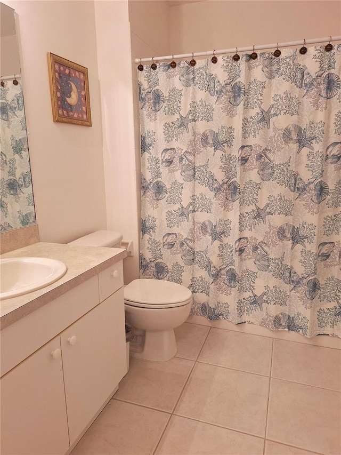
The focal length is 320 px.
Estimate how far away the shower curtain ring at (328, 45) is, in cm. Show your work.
Edges: (329, 36), (331, 51)
Real size ~ 8.2 cm
Size in pixels = sqrt((331 - 329)**2 + (51 - 36)**2) = 15 px
Distance from the camera = focal length * real size / size in pixels = 320 * 8.2 / 15 = 174.9 cm
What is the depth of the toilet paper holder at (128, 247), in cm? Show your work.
Edges: (128, 240), (128, 256)
Real size ~ 12.1 cm
Size in pixels = 256 - 240 = 16 px
Distance from the camera = focal length * real size / size in pixels = 320 * 12.1 / 16 = 242.0 cm
